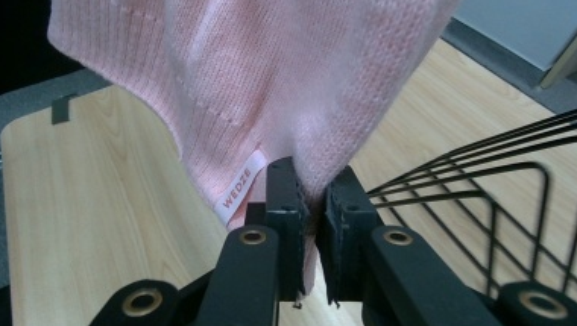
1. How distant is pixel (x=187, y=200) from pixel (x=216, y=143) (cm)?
~19.1 cm
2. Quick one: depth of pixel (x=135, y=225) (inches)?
12.7 in or so.
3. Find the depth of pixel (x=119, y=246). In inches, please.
About 12.2 in.
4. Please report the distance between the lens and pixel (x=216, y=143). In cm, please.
I'd say 16.5 cm.
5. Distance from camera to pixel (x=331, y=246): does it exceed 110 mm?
no
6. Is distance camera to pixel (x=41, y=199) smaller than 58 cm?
yes
